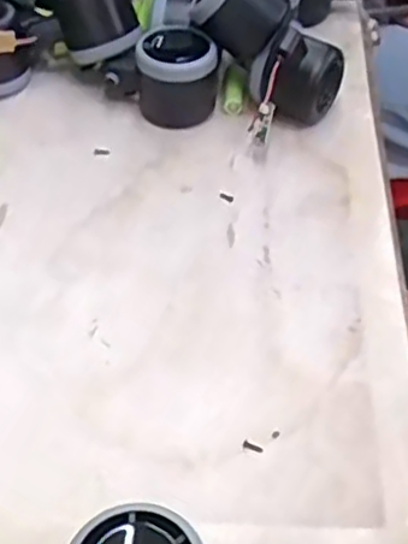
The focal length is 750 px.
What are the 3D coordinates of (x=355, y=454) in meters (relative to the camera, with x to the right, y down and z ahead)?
(0.080, 0.096, 0.385)

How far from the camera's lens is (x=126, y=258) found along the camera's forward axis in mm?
485

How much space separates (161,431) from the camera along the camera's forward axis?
40.0 cm

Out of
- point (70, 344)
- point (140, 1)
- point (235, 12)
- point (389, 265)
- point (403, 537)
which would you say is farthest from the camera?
point (140, 1)

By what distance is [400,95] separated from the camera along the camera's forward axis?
33.65 inches

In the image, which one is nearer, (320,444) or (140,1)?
(320,444)

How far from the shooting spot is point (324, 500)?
0.369 m

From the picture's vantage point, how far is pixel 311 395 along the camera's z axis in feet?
1.363

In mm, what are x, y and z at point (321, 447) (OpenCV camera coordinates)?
(62, 93, 389)

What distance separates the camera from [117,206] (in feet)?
1.712

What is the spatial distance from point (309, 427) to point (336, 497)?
0.138ft

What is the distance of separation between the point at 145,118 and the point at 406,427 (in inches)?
12.55

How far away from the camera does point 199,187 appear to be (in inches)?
21.11

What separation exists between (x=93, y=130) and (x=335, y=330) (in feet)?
0.827

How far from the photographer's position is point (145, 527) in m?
0.307

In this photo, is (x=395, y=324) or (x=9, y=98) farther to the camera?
(x=9, y=98)

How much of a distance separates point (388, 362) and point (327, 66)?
25.1cm

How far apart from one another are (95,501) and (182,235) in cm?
19.7

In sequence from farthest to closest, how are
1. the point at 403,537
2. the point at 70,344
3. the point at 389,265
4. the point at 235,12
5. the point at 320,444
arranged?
the point at 235,12 > the point at 389,265 > the point at 70,344 > the point at 320,444 > the point at 403,537

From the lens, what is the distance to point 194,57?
1.800 feet

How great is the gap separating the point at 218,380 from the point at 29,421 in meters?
0.105

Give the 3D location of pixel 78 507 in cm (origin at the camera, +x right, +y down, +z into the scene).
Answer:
(-6.2, 11.7, 36.9)
